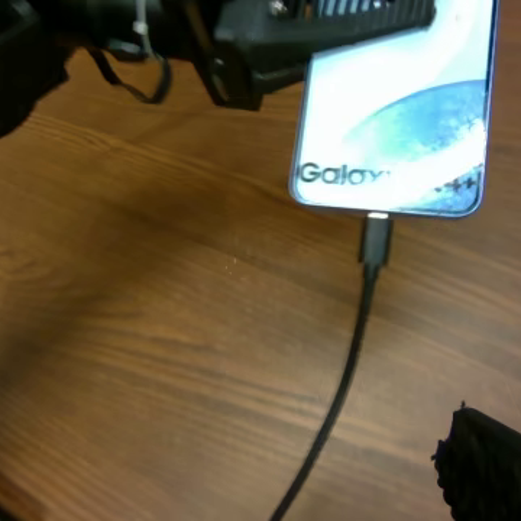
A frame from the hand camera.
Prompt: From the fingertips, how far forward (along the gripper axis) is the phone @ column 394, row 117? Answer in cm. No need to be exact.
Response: 12

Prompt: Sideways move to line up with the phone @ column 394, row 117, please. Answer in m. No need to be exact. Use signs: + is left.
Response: -0.07

